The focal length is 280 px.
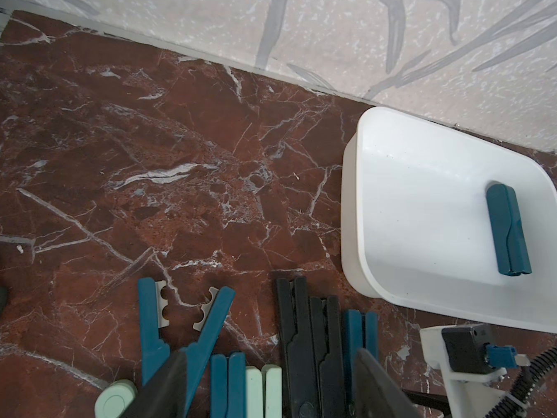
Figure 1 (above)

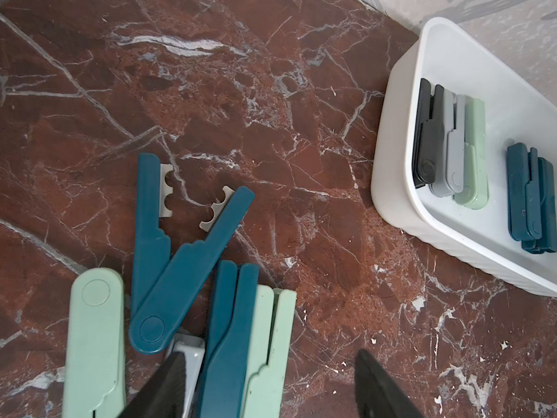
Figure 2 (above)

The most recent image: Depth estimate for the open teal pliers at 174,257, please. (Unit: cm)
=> 21 centimeters.
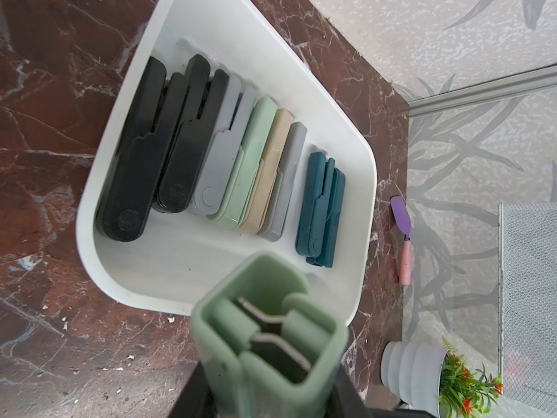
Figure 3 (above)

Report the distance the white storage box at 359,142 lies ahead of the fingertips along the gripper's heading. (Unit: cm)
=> 33 centimeters.
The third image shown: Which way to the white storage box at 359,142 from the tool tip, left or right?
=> Right.
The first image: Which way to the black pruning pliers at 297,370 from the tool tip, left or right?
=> Right.
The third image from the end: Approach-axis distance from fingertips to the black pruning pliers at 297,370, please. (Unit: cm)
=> 13 centimeters.
